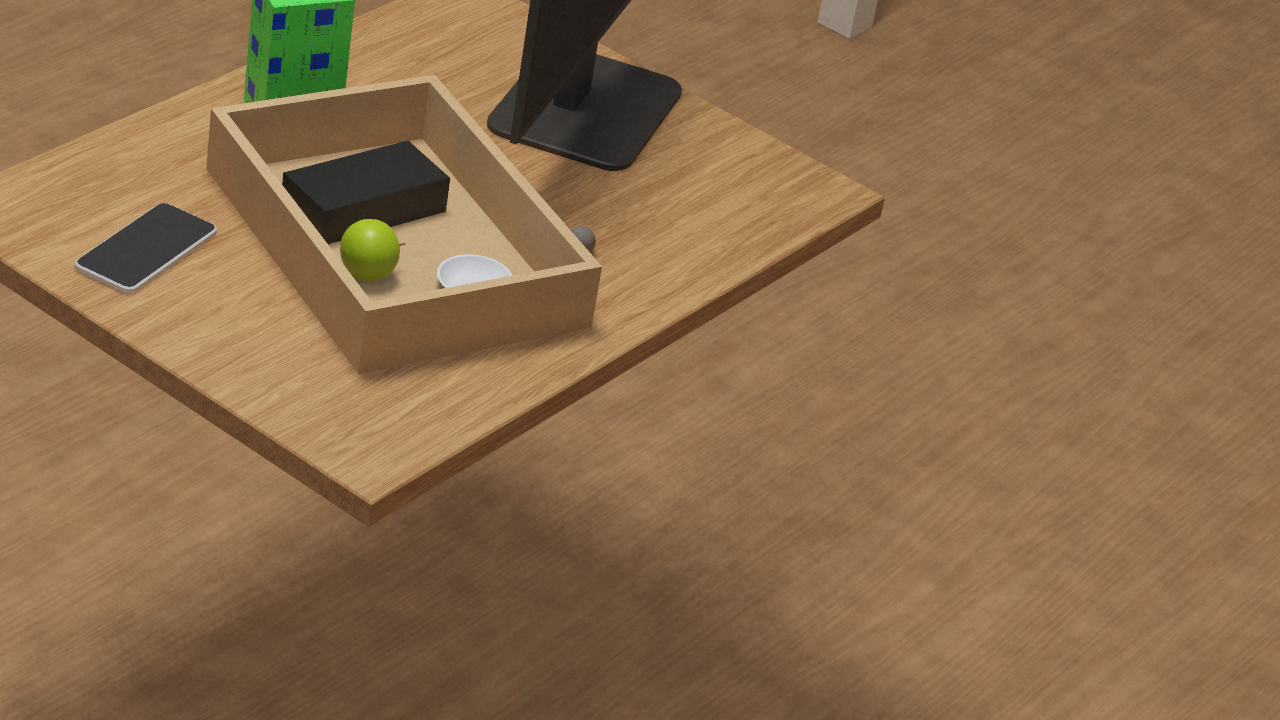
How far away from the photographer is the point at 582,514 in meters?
4.081

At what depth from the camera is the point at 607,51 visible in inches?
138.13

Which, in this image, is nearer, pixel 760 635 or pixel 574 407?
pixel 760 635

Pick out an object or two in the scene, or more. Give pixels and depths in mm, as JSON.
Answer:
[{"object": "phone", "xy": [145, 248], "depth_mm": 3030}, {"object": "box", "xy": [369, 189], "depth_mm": 3108}]

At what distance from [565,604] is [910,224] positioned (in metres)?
1.160

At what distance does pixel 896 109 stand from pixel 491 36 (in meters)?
1.714

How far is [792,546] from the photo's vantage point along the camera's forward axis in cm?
409.3

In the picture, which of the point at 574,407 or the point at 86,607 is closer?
the point at 86,607

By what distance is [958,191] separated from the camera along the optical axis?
4912mm

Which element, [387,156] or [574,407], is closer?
[387,156]

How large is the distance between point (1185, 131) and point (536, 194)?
2348 millimetres

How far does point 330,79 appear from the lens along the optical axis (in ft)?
10.682

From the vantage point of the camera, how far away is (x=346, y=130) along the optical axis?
3227 mm

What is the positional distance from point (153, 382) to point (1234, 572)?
184.5cm

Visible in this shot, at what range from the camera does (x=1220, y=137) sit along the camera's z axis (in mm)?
5188

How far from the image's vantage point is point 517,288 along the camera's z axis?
9.728 feet

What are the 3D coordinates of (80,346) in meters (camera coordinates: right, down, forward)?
(-0.782, -0.019, 4.218)

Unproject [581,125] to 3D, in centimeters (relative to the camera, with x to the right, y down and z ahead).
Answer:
(-6.5, -26.0, 334.6)
